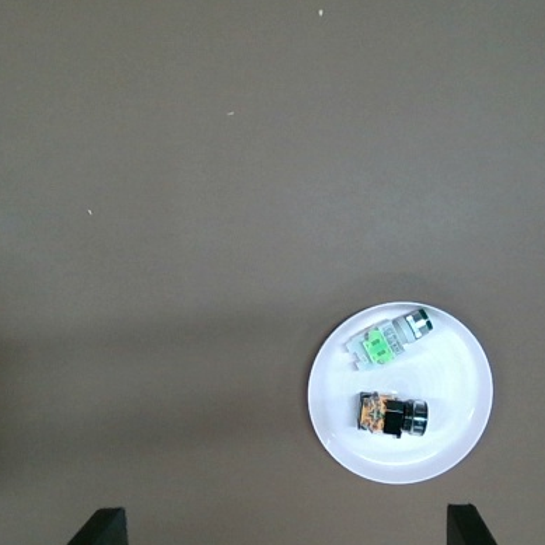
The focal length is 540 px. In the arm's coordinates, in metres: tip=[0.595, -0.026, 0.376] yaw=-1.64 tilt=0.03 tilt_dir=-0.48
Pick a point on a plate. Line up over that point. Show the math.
Plate: pixel (442, 371)
Spot straight below the gripper: (304, 342)
Gap right in the picture ≈ 0.139 m
Gap up in the picture ≈ -0.031 m
Picture right, in the arm's axes = (cos(yaw), sin(yaw)) = (cos(-1.64), sin(-1.64)) = (-0.069, -0.998)
Picture up, in the arm's axes = (-sin(yaw), cos(yaw)) = (0.998, -0.069)
Move = gap right × picture right + gap up × picture up = 0.139 × (-0.069, -0.998) + (-0.031) × (0.998, -0.069) = (-0.041, -0.137) m
New position = tip + move = (0.595, -0.026) + (-0.041, -0.137) = (0.554, -0.163) m
Distance to move = √((-0.041)² + (-0.137)²) = 0.143 m
Lined up already (within 0.02 m)? 0.143 ≥ 0.02, so no
